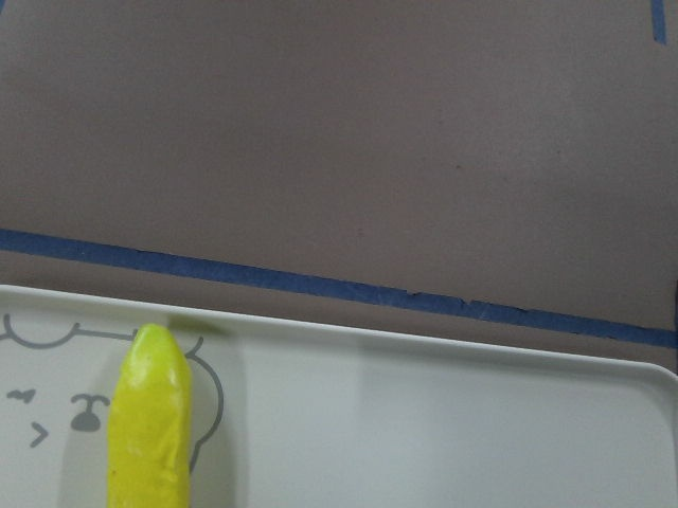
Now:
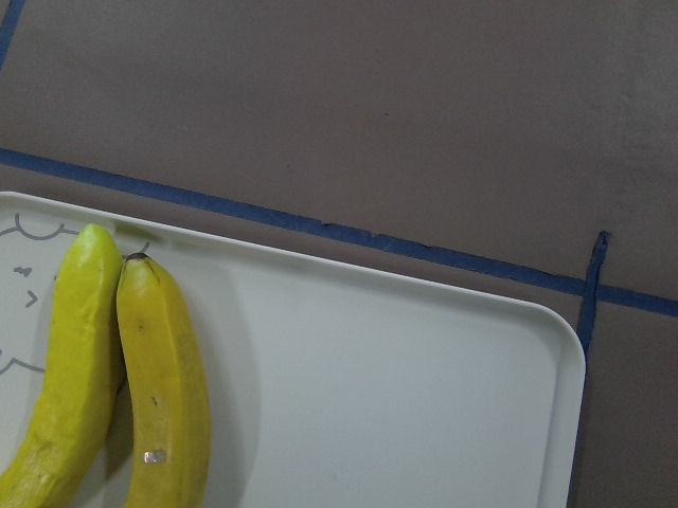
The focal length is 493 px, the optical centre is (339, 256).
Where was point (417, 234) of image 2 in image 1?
[512, 297]
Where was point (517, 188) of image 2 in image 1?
[598, 240]
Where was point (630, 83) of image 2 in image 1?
[673, 131]
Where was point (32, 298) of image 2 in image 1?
[39, 434]
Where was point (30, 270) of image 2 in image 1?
[32, 393]
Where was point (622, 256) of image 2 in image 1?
out of view
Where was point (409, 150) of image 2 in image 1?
[488, 205]
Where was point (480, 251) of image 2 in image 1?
[576, 310]
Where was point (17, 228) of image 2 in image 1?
[8, 334]
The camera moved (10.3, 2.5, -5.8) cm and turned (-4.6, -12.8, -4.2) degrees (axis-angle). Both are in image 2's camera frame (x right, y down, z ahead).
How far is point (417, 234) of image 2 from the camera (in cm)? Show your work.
Same point in image 1: (512, 297)
Lens distortion: small
Without the rotation = (512, 297) rotated by (4.6, 12.8, 4.2) degrees = (645, 278)
Disparity in x = 645 - 417 = 228 px
Pixels from centre = 645 - 339 = 306 px
Depth = (focal length * move right - pixels from centre * move ahead) / disparity = (493 * 10.3 - 306 * (-5.8)) / 228 = (5077.9 - (-1774.8)) / 228 = 6852.7 / 228 = 30.1 cm
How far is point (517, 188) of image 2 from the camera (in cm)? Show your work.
Same point in image 1: (598, 240)
Lens distortion: small
Without the rotation = (598, 240) rotated by (4.6, 12.8, 4.2) degrees = (764, 221)
Disparity in x = 764 - 517 = 247 px
Pixels from centre = 764 - 339 = 425 px
Depth = (focal length * move right - pixels from centre * move ahead) / disparity = (493 * 10.3 - 425 * (-5.8)) / 247 = (5077.9 - (-2465)) / 247 = 7542.9 / 247 = 30.5 cm
